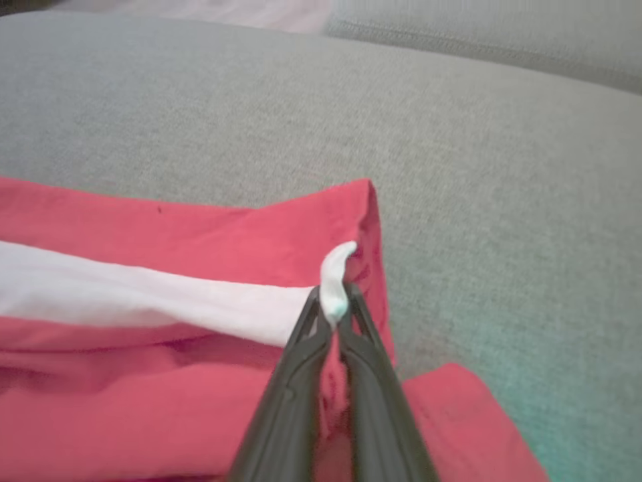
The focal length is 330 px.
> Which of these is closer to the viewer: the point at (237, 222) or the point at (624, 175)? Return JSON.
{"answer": "point at (237, 222)"}
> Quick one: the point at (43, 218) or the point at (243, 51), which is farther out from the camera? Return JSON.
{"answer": "point at (243, 51)"}
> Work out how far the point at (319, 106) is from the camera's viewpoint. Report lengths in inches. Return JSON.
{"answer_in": 8.3}
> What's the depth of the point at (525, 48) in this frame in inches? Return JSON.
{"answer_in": 15.2}
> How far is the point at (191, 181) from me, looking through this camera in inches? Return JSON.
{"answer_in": 6.6}
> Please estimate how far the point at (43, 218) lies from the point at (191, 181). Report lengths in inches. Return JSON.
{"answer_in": 2.5}
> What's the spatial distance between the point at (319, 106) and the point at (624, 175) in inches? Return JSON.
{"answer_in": 6.8}
